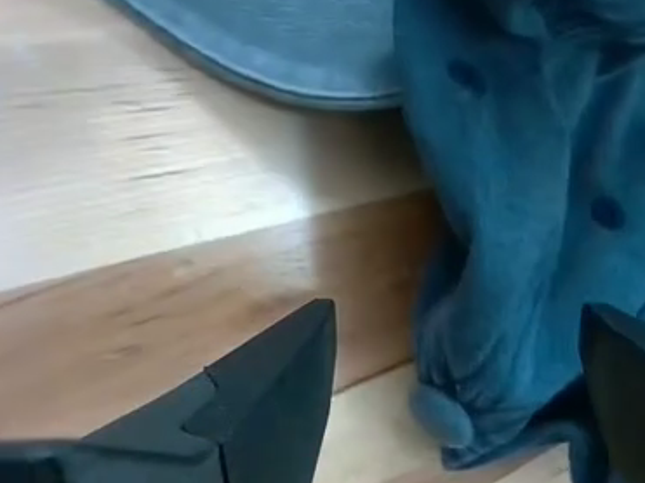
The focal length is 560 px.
the spot at 183,141 camera depth (centimetres) ... 12.5
the spot at 341,75 depth estimate (centimetres) ... 13.0
the spot at 362,308 depth (centimetres) ... 14.2
depth at the spot at 447,329 (centimetres) ... 11.9
the spot at 567,417 observed depth (centimetres) ... 13.1
the spot at 341,75 to the spot at 595,324 dist (centimetres) ... 7.8
depth to the spot at 628,339 (centimetres) ... 8.1
estimated 3D distance, the spot at 183,141 to the spot at 362,308 (centimetres) ... 5.7
